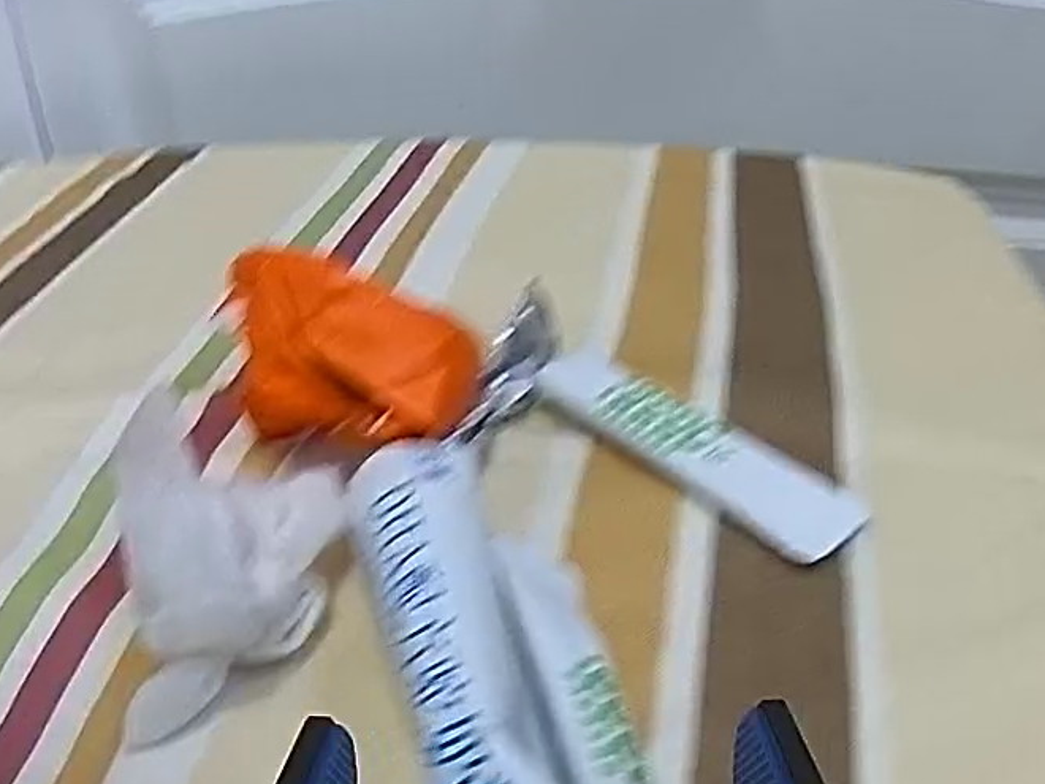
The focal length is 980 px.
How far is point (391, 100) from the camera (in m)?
0.526
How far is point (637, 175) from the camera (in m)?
0.375
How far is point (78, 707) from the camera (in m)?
0.182
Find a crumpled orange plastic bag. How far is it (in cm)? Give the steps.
Position in the image: (349, 363)
Opposite edges: (344, 450), (359, 269)
Span in the image = √((359 − 344)² + (450 − 269)²) = 182 px
Physical span ≈ 4.0 cm
Distance = focal length × physical span ÷ span in the image = 980 × 4.0 ÷ 182 = 21.5 cm
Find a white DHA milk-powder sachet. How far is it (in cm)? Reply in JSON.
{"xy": [512, 749], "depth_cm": 13.2}
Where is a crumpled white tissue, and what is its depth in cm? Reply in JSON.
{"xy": [220, 551], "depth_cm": 16.6}
